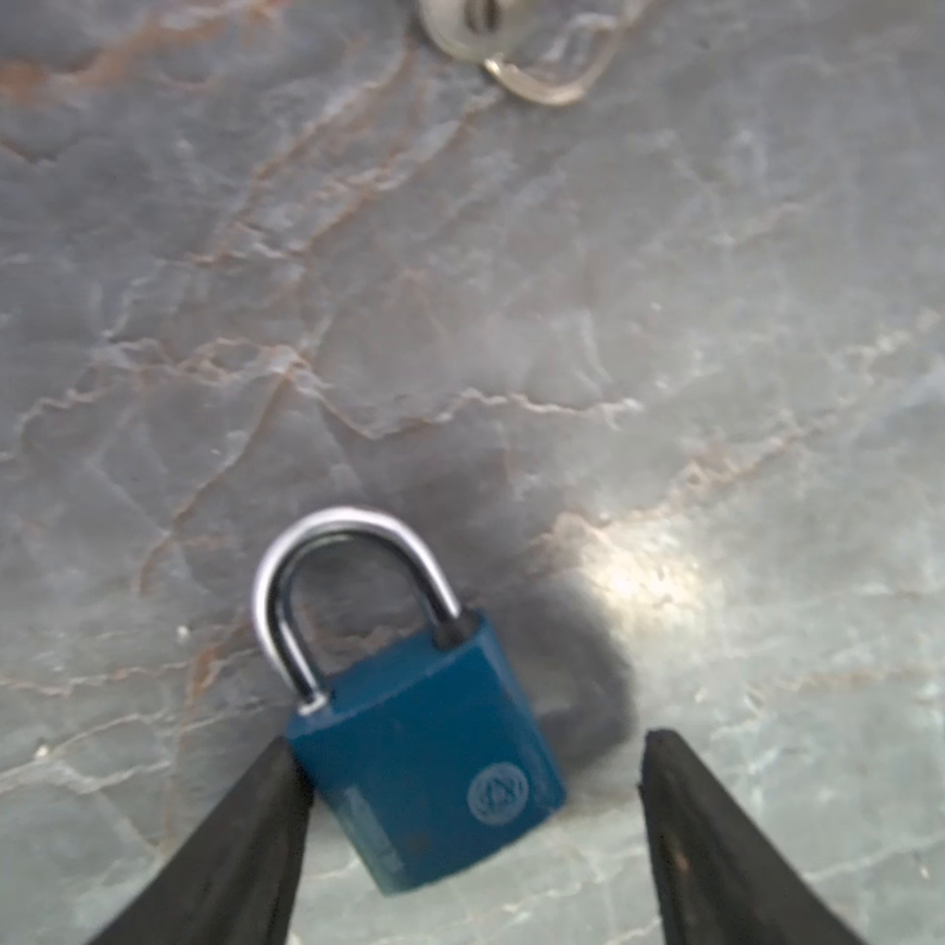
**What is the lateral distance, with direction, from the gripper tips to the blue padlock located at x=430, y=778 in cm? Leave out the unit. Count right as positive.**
-0.5

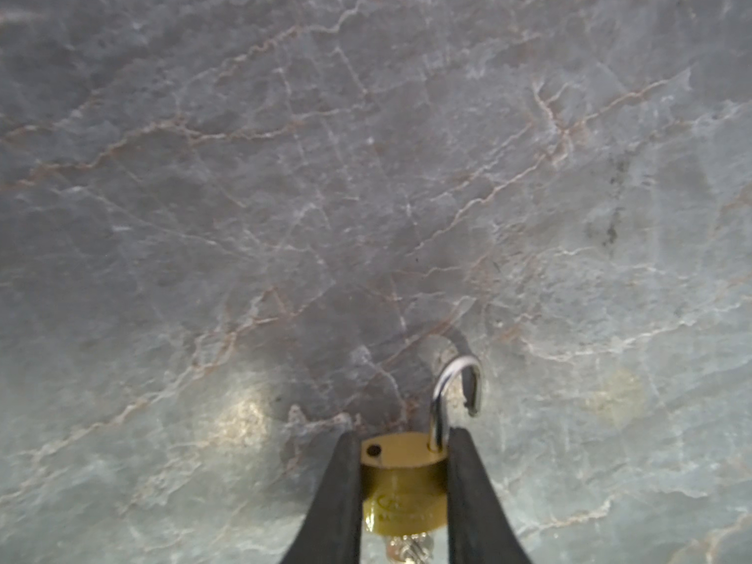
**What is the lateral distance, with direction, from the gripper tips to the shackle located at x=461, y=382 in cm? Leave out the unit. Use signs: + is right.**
2.1

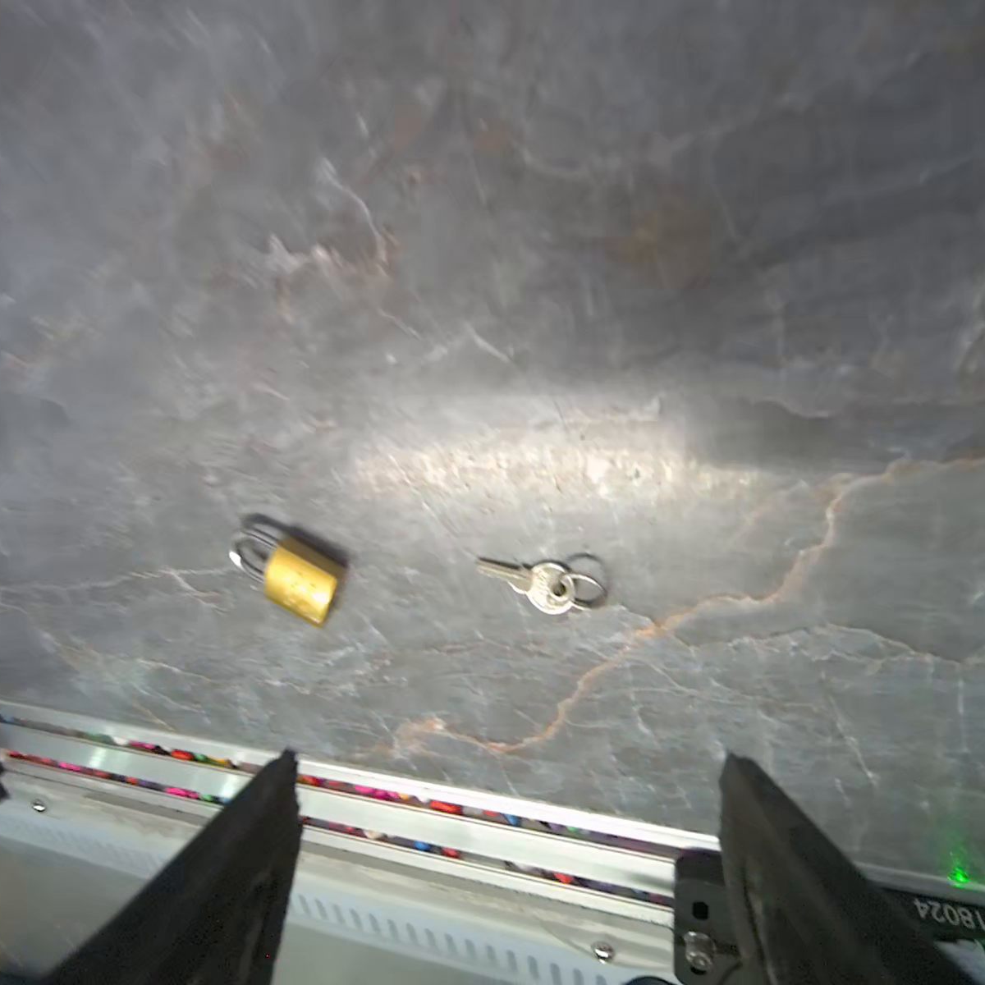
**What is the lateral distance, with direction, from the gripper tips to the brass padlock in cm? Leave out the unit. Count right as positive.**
-7.1

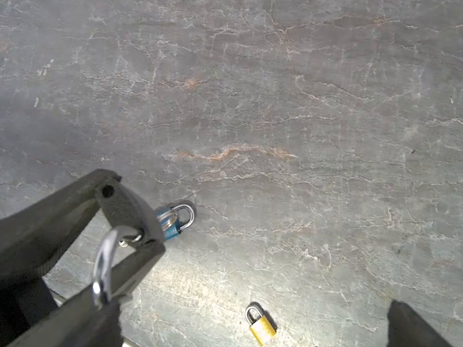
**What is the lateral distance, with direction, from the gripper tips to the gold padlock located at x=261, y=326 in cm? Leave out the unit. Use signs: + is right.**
1.2

